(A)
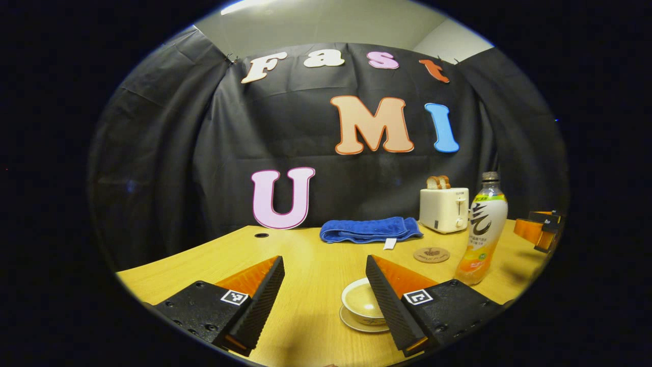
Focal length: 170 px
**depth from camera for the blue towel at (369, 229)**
495 mm.

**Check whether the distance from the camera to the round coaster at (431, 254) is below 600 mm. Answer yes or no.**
Yes.

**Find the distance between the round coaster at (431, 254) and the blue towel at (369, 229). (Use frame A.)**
232 mm.

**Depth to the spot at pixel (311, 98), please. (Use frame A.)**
654 mm.

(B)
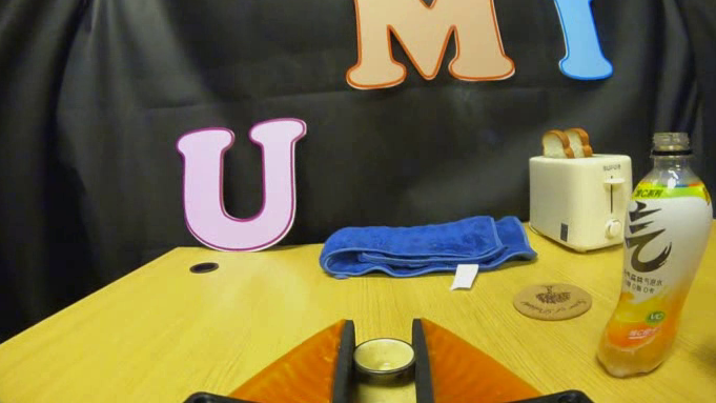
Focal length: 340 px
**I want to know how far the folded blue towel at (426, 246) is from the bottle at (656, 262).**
384 mm.

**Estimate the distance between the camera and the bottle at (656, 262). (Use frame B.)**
135 mm.

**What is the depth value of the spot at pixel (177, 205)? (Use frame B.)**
681 mm.

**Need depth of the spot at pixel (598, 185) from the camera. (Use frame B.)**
400 mm.

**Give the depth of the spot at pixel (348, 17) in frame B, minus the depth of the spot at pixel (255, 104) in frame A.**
-134 mm.

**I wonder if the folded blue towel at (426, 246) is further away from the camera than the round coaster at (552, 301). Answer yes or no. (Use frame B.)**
Yes.

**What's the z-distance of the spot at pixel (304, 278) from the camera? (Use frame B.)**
490 mm.

